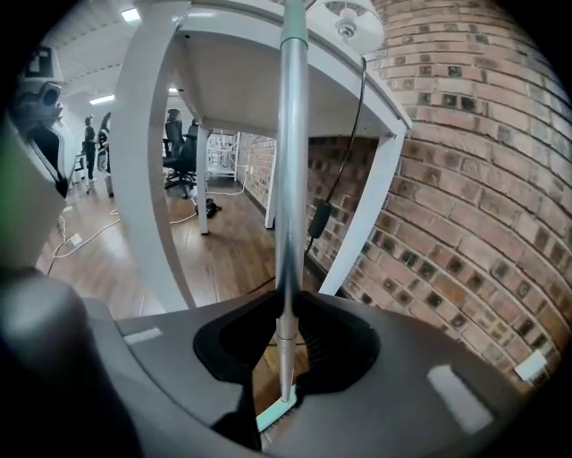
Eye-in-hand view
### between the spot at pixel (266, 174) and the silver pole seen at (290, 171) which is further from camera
spot at pixel (266, 174)

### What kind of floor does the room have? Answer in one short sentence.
The room has a brown wood-look floor.

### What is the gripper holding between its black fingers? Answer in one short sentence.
It is holding a silver pole with pale green parts.

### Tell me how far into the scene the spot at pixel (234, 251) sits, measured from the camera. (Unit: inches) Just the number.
30.8

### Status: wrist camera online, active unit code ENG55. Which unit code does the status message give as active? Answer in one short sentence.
The active unit code is ENG55.

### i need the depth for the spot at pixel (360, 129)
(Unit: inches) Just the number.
12.5

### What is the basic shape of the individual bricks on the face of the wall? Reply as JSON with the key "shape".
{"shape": "rectangular"}

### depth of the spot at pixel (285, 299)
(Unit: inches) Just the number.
3.8

